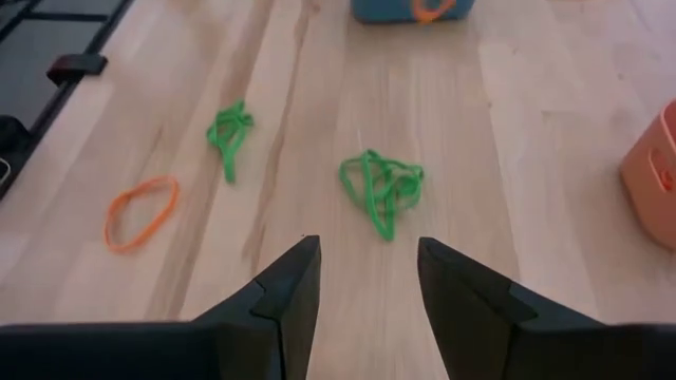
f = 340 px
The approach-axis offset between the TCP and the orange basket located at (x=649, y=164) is 13 centimeters.
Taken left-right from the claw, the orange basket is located 21 centimeters to the right.
